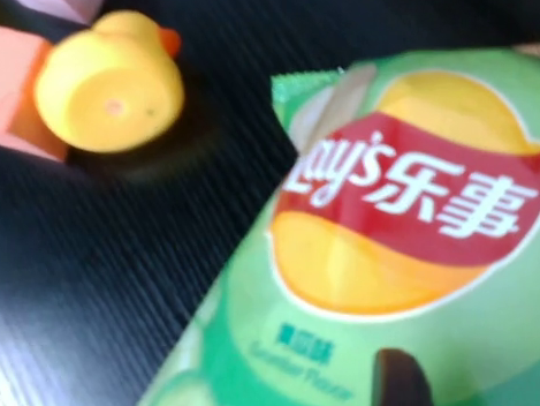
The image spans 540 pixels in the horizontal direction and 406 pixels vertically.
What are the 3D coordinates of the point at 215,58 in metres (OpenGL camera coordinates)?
(-0.021, 0.056, -0.270)

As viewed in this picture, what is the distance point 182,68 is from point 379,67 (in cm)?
9.7

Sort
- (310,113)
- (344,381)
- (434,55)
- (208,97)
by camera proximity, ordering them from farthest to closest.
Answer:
(208,97) → (310,113) → (434,55) → (344,381)

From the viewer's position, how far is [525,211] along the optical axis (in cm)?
15.6

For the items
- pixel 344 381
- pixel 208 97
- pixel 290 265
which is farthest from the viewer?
pixel 208 97

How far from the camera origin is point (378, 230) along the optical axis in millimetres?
165

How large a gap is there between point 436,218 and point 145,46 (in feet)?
0.43

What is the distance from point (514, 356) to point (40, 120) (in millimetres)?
191

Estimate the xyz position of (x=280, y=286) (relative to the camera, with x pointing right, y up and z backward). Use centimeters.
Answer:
(0.3, -2.1, -17.4)

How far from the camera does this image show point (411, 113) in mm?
180

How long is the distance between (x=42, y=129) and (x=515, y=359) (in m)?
0.19

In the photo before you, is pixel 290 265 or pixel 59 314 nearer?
pixel 290 265

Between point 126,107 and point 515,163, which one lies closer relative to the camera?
point 515,163

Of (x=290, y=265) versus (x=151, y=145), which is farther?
(x=151, y=145)

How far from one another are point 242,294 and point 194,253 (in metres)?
0.07

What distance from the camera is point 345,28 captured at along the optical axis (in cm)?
25.6

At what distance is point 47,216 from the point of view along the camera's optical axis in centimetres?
27.5

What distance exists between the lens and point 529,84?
18.0cm

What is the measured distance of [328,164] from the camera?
0.18 metres

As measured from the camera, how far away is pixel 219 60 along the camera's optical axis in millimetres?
269

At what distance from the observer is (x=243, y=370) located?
169 mm

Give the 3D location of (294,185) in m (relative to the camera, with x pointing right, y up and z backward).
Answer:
(0.007, 0.005, -0.190)

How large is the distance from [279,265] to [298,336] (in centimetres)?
2.1
